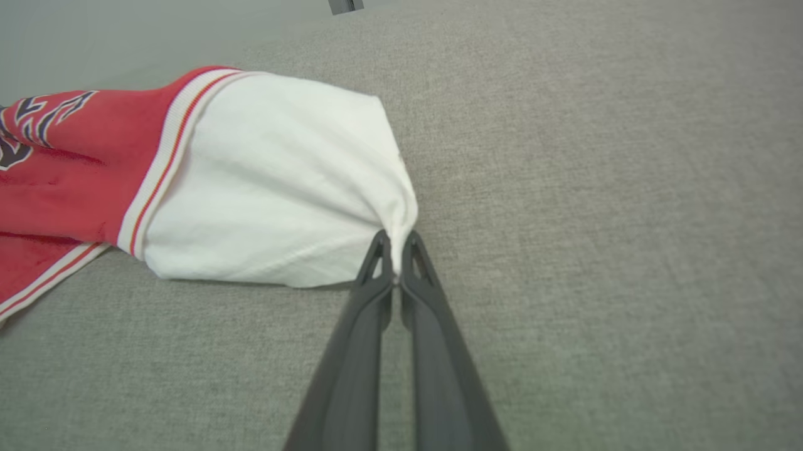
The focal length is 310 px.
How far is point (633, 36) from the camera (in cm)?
18.6
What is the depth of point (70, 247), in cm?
15.8
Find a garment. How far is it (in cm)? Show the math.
Position in the image: (199, 171)
Endpoints: (187, 74), (210, 279)
Apparent span = sqrt((210 - 187)**2 + (279 - 74)**2) = 206 px
Real span ~ 9.2 cm
Depth = focal length * real span / apparent span = 310 * 9.2 / 206 = 13.8 cm
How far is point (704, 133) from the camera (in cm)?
13.1
